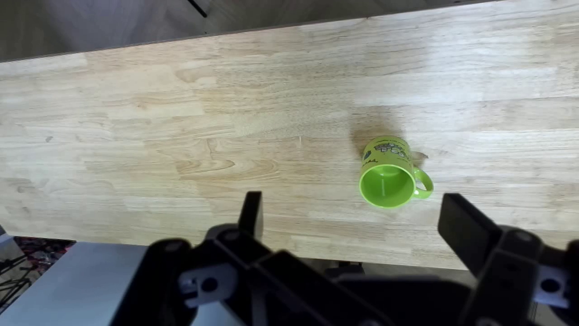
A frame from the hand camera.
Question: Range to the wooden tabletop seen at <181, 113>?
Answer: The distance from the camera to the wooden tabletop seen at <181, 113> is 651 millimeters.

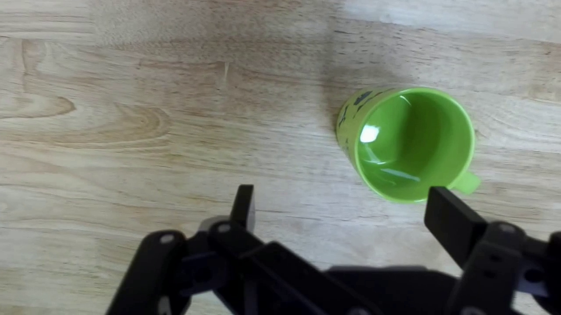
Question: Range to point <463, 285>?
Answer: The distance from the camera to point <463, 285> is 79 millimeters.

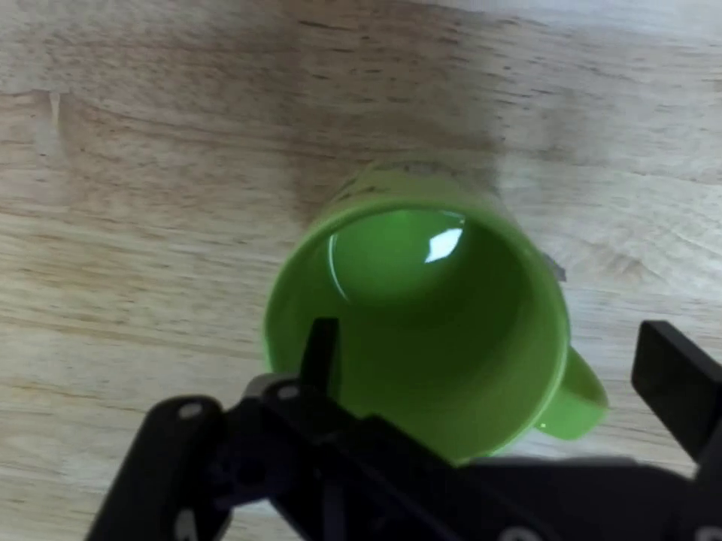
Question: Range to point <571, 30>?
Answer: The distance from the camera to point <571, 30> is 208 millimeters.

